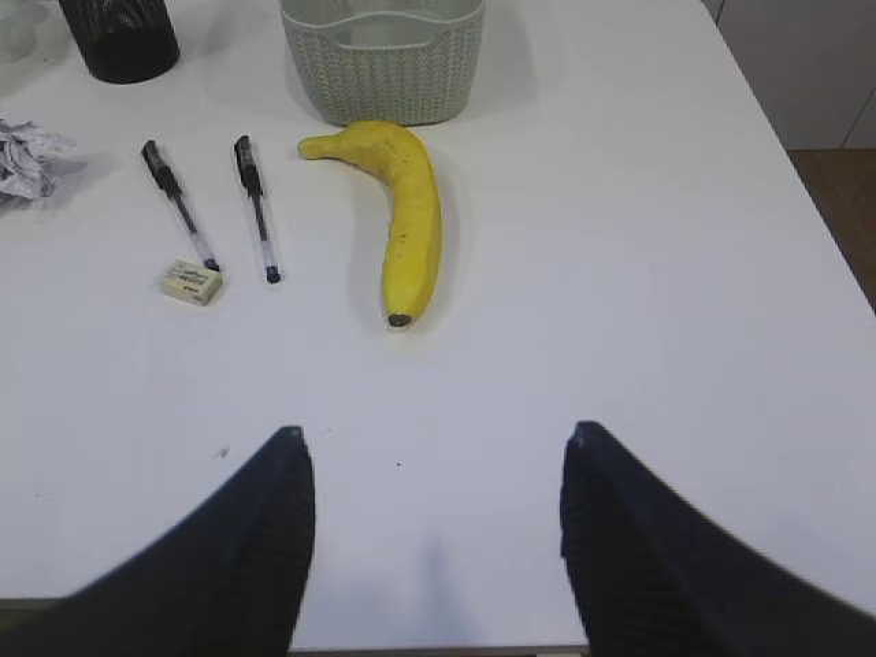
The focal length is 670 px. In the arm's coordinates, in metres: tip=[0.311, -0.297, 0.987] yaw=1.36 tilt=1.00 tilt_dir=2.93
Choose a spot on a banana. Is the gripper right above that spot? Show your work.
Banana: at (407, 218)
Where the gripper would land: (427, 625)
Offset right in the picture ≈ -0.012 m
Offset up in the picture ≈ 0.231 m
Picture right, in the arm's axes = (cos(yaw), sin(yaw)) = (cos(1.36), sin(1.36)) = (0.209, 0.978)
Picture up, in the arm's axes = (-sin(yaw), cos(yaw)) = (-0.978, 0.209)
Move = offset right × picture right + offset up × picture up = -0.012 × (0.209, 0.978) + 0.231 × (-0.978, 0.209) = (-0.228, 0.037) m
Goal = tip + move = (0.311, -0.297) + (-0.228, 0.037) = (0.083, -0.260) m
Distance to move = √((-0.228)² + 0.037²) = 0.231 m
Lined up (within 0.02 m)? 0.231 ≥ 0.02, so no
